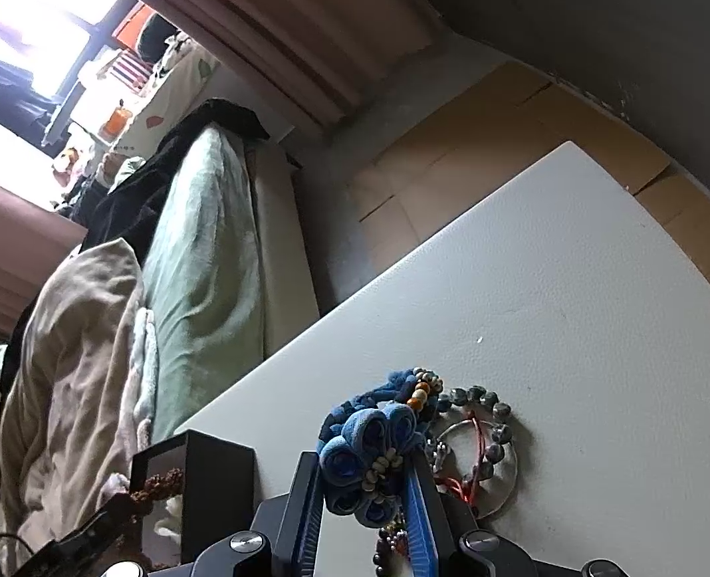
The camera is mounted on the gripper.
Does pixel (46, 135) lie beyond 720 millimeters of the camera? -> Yes.
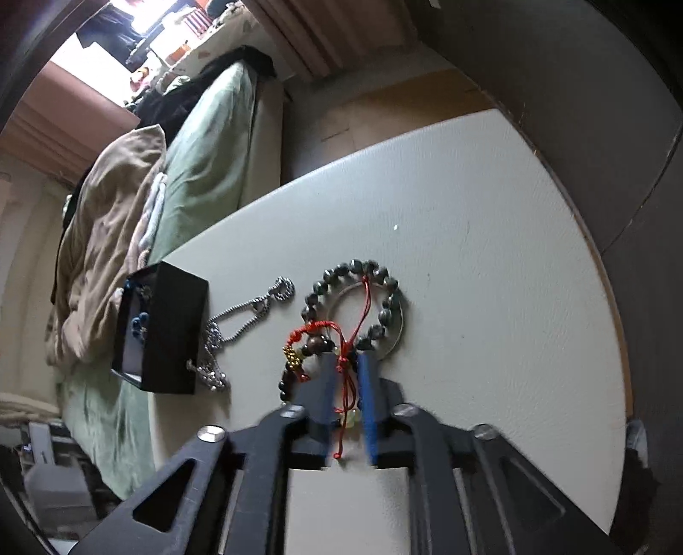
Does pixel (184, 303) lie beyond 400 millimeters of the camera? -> No.
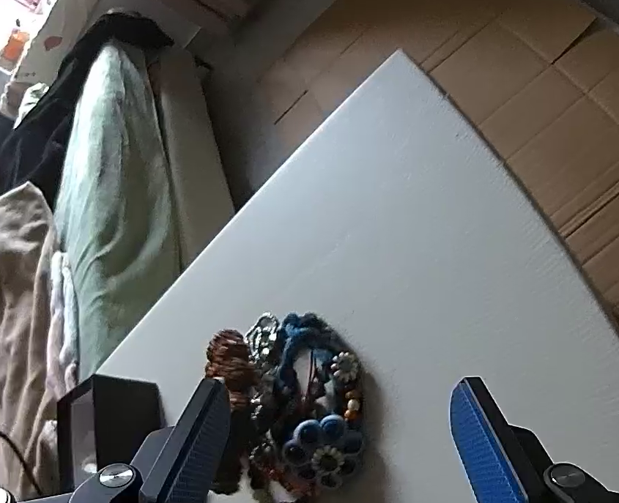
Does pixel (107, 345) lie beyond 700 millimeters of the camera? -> No.
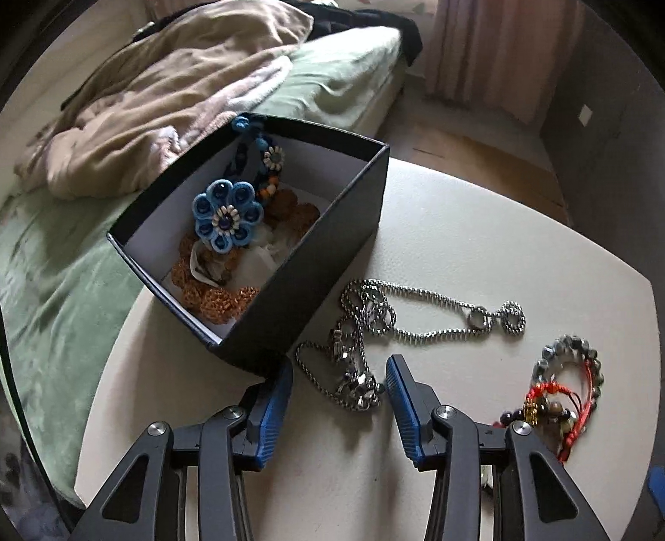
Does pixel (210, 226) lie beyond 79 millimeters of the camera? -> Yes.
